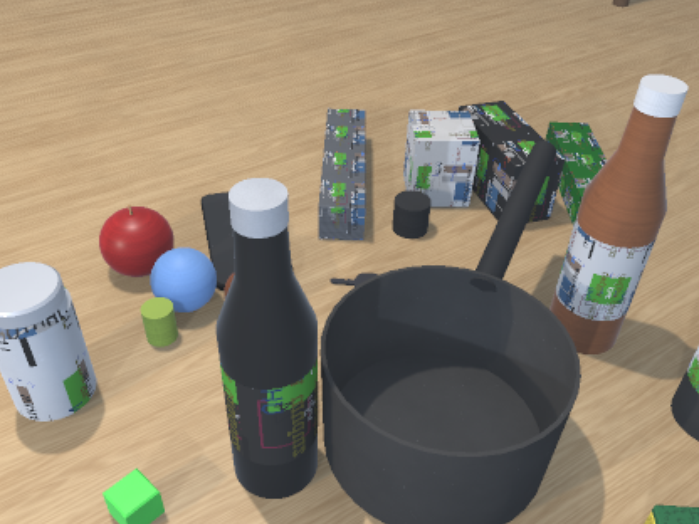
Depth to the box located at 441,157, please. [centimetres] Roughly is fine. Roughly 71cm from the viewpoint.
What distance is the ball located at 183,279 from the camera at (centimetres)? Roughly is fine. Roughly 57cm.
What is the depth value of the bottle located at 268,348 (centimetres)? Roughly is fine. Around 38cm.
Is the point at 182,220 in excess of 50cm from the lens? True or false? True.
